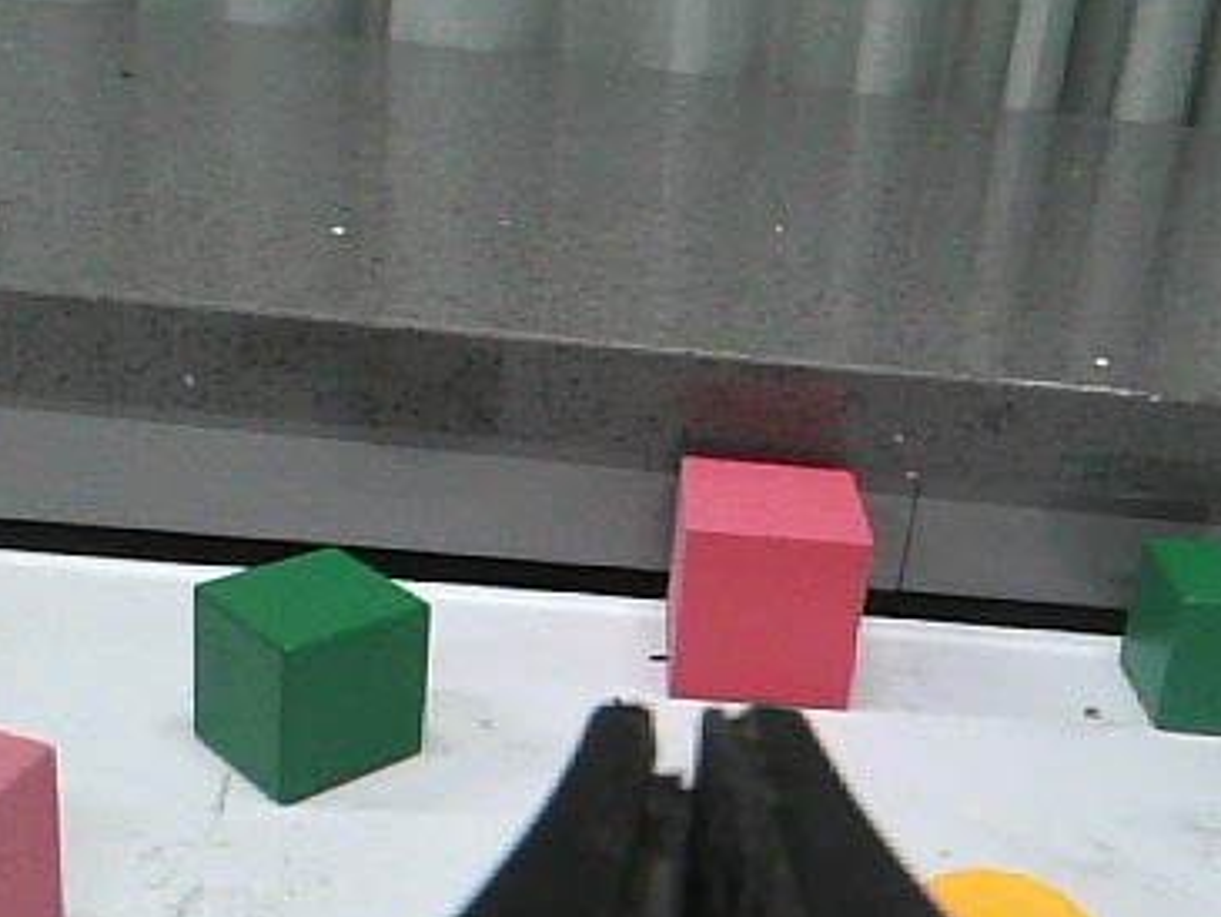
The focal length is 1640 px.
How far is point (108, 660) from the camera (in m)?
0.51
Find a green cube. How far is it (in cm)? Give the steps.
Location: (306, 644)
Endpoints: (311, 553), (311, 791)
Size in pixels = 791 - 553 = 238 px
Physical size: about 6.9 cm
Distance from the camera = focal length * physical size / size in pixels = 1640 * 6.9 / 238 = 47.5 cm
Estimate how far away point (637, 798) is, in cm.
10.5
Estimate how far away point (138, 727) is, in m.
0.48
